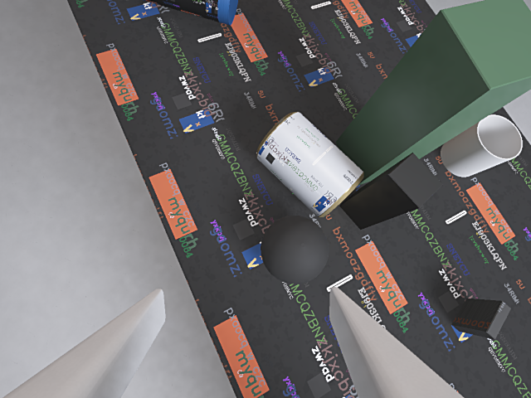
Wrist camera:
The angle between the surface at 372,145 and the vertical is 0 deg.
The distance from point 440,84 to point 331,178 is 0.125 m.
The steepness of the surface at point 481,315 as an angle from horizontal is 90 deg.
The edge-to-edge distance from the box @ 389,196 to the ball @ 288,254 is 0.055 m.
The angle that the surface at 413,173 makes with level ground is 0 deg.
